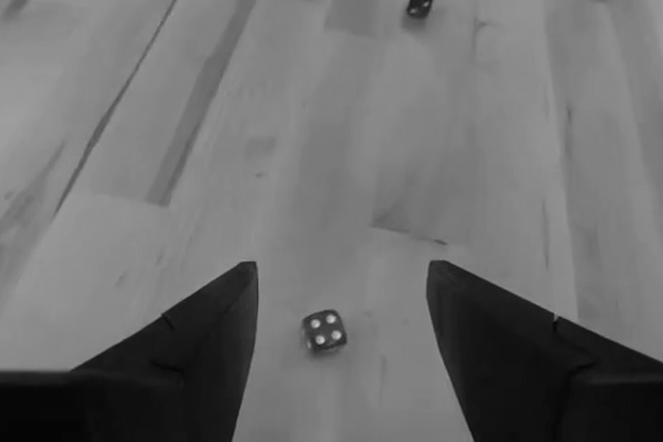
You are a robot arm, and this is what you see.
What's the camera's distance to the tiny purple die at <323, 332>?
~15.9 centimeters
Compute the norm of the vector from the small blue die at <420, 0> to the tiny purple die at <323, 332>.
~20.3 centimeters
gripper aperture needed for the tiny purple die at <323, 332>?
~1.4 centimeters
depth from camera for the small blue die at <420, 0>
~26.0 centimeters
